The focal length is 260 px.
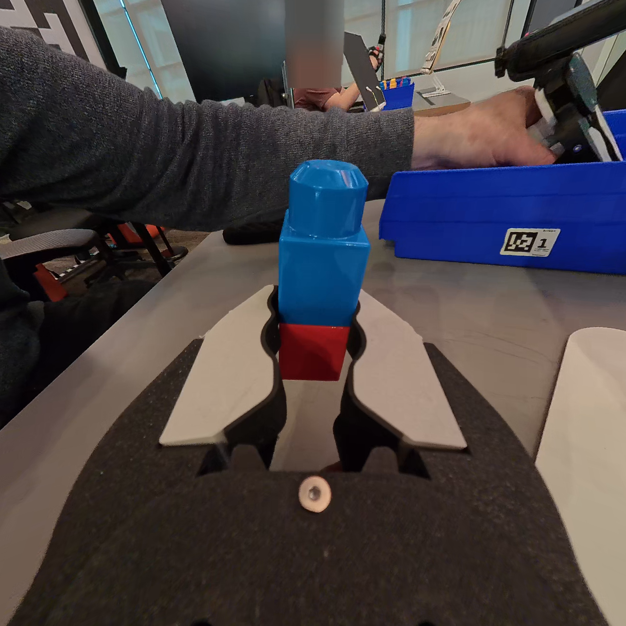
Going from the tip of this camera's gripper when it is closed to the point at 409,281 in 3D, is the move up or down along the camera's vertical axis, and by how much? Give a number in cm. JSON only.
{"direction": "up", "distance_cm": 2.5}

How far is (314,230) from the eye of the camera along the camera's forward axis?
0.088 meters

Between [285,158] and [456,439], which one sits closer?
[456,439]

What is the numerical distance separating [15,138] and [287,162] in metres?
0.217

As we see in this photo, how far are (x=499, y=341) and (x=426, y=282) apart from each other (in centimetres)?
9.5

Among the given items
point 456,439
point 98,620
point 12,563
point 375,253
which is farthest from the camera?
point 375,253

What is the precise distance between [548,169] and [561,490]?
0.227 metres

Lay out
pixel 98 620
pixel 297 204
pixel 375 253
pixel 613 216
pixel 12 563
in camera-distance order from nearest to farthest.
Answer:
1. pixel 98 620
2. pixel 297 204
3. pixel 12 563
4. pixel 613 216
5. pixel 375 253

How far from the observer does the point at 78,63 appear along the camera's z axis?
0.715ft

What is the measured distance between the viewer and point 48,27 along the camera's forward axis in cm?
46.0

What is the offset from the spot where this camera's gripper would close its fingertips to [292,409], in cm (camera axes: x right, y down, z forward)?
(-1.6, 8.4, 5.5)

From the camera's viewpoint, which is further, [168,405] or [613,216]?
[613,216]

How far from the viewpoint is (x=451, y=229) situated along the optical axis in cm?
27.8

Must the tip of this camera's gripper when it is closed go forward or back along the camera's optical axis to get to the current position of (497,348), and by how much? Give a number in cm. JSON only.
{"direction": "forward", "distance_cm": 6.8}

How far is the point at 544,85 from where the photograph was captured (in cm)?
22.8

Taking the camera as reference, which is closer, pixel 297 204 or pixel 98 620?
pixel 98 620

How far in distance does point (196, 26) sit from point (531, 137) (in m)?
4.183

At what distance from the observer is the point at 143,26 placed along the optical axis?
3.944 meters

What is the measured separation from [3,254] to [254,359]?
599 mm

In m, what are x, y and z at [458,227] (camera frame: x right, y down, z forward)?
(0.152, -0.089, 0.274)

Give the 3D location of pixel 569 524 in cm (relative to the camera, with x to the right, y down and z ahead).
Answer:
(12.3, 10.2, 12.6)

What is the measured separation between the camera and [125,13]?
3871mm

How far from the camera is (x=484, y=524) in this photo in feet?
0.150

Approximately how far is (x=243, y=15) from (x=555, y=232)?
4011mm

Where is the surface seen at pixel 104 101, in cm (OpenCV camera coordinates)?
(-17.8, -18.1, 22.5)

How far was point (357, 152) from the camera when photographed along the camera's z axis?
265mm

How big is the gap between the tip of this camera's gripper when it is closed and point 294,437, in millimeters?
105
